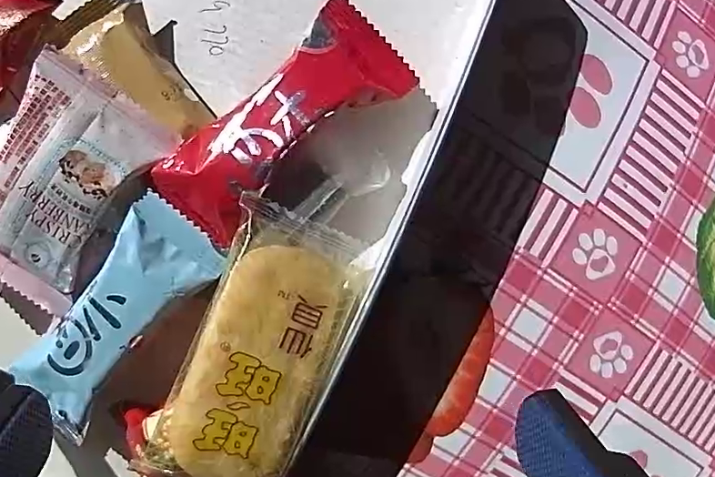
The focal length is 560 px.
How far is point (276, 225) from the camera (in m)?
0.167
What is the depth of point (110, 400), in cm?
19.7
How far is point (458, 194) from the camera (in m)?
0.180
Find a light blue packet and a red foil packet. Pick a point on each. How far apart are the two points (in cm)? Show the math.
Light blue packet: at (161, 258), depth ≈ 17.3 cm
Red foil packet: at (343, 61), depth ≈ 16.3 cm
Difference across the image ≈ 8.3 cm
Depth difference = 17.3 − 16.3 = 1.0 cm
Total distance = √(difference across the image² + depth difference²) = √(8.3² + 1.0²) = 8.4 cm
